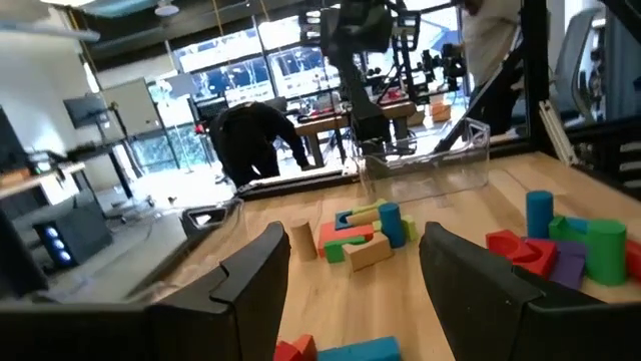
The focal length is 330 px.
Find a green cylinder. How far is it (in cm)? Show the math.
Position in the image: (606, 231)
Edges: (606, 220), (606, 285)
Apparent span = 285 - 220 = 65 px
True span ≈ 6.5 cm
Distance from the camera = focal length * true span / apparent span = 330 * 6.5 / 65 = 33.0 cm
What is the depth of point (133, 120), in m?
3.870
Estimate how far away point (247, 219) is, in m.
0.738
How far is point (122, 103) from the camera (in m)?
3.801
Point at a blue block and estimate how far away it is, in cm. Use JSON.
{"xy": [539, 200], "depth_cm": 39.1}
